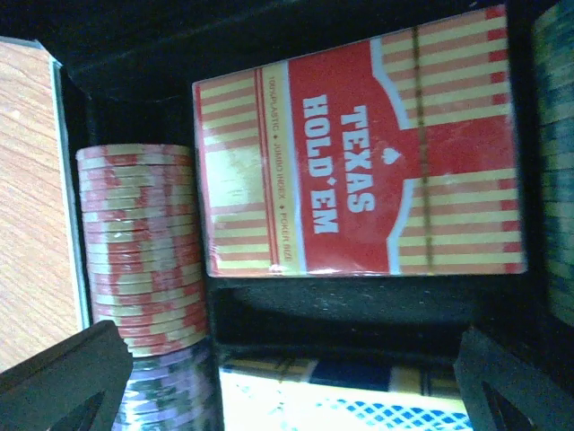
Let me know the depth of point (118, 168). Round it. Roughly 11 centimeters from the viewpoint.
Looking at this photo, would you say point (276, 65) is nearer to the camera than point (549, 383)? No.
Tell me the distance between the camera and point (42, 286). Round it. 19 centimeters from the camera.
What's the as-the-crow-flies distance from point (486, 165) to point (42, 286)? Round it. My estimate is 22 centimeters.
So is point (75, 318) further from the camera than 30 centimeters, would you say? No.
Tell me if point (486, 165) is beyond 6 centimeters from the camera. Yes.
